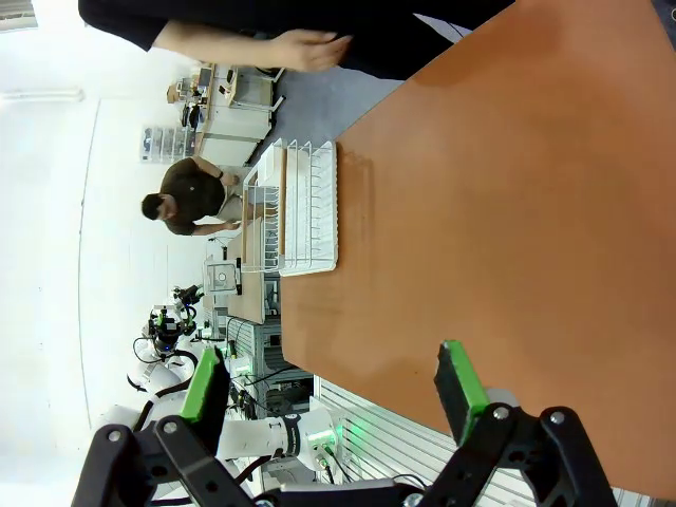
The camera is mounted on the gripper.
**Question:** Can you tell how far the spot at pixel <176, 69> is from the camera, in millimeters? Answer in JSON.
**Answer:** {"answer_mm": 4460}

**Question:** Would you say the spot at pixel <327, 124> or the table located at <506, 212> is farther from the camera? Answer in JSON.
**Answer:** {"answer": "spot at pixel <327, 124>"}

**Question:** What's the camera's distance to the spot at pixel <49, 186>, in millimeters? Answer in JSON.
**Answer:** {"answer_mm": 4342}

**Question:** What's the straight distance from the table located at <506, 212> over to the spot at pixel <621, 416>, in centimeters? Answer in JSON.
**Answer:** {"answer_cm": 28.1}

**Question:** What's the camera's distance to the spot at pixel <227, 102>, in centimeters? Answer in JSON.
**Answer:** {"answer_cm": 406.1}

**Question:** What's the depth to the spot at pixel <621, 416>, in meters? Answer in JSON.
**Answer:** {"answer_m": 0.285}

